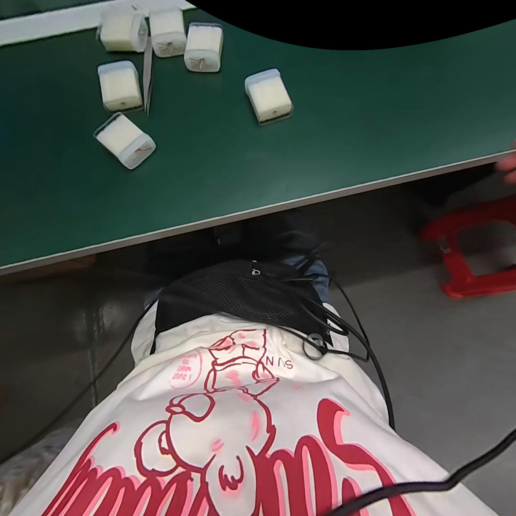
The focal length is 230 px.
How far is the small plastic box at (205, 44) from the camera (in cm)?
27.8
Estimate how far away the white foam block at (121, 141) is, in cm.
25.2
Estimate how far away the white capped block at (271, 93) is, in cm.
26.4
